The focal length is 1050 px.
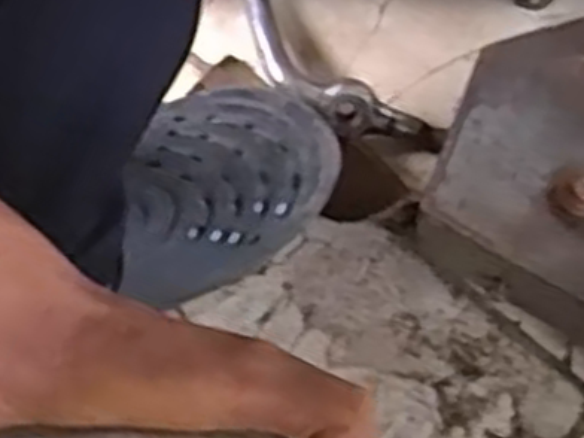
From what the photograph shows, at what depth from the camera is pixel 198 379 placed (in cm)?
30.5

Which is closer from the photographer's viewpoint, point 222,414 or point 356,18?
point 222,414

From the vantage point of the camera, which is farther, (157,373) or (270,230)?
(270,230)

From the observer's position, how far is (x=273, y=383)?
309 millimetres

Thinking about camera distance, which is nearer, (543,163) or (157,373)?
(157,373)

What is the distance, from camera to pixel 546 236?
21.38 inches

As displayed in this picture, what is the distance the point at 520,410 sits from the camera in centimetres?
58.2

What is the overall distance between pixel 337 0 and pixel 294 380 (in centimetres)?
41.3

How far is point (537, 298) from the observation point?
556 millimetres

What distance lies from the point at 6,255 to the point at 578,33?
15.15 inches

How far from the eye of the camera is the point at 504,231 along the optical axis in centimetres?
54.7

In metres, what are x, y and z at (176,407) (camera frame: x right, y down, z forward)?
(-0.033, 0.054, 0.307)

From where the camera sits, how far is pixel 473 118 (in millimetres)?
573

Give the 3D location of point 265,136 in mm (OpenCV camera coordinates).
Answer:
(-15, -47, 594)

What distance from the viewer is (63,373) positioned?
0.307 metres

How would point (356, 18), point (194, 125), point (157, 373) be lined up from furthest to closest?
point (356, 18), point (194, 125), point (157, 373)

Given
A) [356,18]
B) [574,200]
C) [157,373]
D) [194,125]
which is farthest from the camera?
[356,18]

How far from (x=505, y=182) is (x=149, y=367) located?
30.3 cm

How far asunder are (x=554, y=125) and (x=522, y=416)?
0.162 m

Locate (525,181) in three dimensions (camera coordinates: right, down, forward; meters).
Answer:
(0.125, -0.020, 0.556)

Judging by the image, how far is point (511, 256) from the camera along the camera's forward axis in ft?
1.772

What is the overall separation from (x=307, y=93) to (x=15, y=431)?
1.119ft

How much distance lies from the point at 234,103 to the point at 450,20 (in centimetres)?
15.9
